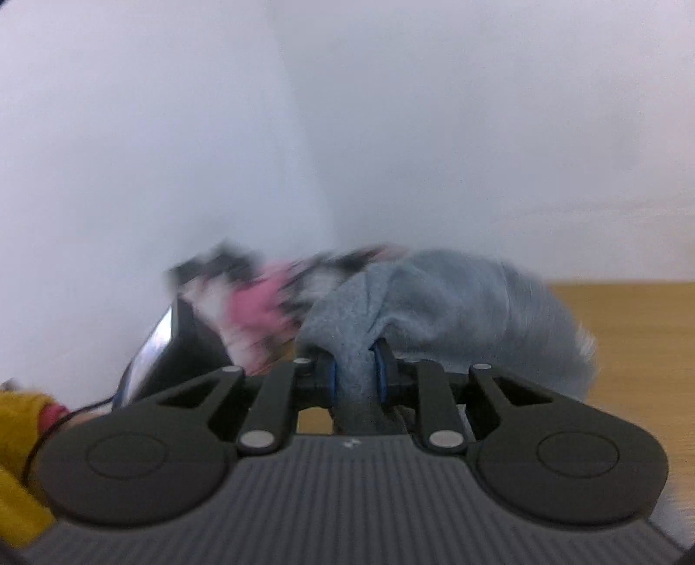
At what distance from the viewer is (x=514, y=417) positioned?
0.065 metres

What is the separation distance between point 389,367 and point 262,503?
0.071m

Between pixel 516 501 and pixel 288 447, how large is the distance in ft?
0.148

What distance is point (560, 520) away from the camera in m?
0.036

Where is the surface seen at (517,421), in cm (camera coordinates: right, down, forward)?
(3.7, 2.8, 6.4)

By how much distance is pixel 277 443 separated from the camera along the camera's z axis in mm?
60

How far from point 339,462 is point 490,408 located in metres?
0.042

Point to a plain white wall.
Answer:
(391, 109)

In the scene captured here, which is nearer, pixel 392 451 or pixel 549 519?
pixel 549 519

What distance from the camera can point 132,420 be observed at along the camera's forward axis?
0.194ft

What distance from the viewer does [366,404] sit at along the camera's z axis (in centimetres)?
11.1

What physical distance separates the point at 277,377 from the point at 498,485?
2.72 inches

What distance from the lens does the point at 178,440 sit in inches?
2.22

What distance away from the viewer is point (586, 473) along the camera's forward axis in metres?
0.044

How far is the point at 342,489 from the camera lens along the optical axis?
4.9 centimetres

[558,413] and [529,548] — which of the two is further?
[558,413]

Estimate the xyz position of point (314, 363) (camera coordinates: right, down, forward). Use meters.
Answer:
(-0.014, 0.022, 0.111)
